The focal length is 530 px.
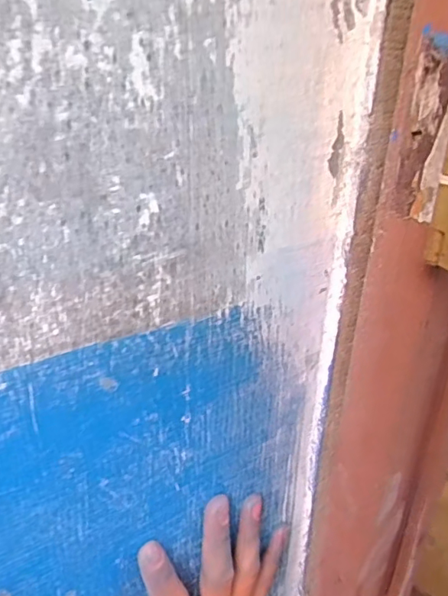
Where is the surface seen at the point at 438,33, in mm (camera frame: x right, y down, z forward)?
(88, -108, 220)

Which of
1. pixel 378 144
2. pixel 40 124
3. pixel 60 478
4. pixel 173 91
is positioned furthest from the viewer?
pixel 378 144

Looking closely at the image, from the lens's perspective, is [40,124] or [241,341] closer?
[40,124]

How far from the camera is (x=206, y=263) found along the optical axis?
240 mm

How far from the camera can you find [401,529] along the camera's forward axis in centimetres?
34.4

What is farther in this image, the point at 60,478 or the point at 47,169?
the point at 60,478

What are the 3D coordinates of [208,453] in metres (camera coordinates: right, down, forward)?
(-0.009, 0.087, 0.288)

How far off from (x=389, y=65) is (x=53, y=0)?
0.151 meters

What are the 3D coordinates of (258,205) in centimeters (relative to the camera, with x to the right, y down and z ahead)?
(1.6, -4.2, 24.6)

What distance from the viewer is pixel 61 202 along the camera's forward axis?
19.3 cm

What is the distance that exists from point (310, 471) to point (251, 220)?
0.195 meters

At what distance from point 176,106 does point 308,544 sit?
0.325 meters

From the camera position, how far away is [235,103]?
0.719 ft

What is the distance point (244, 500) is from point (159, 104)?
23.5 cm

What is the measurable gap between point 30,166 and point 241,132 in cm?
8.7

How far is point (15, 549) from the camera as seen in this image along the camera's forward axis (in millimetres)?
234

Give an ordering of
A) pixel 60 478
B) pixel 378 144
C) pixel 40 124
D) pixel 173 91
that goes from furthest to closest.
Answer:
pixel 378 144 → pixel 60 478 → pixel 173 91 → pixel 40 124

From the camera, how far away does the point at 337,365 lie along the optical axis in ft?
1.060

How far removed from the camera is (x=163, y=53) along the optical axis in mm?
195

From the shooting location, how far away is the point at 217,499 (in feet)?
0.988

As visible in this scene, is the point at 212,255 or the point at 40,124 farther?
the point at 212,255

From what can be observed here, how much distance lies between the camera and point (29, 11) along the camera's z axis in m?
0.168

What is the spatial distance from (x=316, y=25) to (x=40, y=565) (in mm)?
270
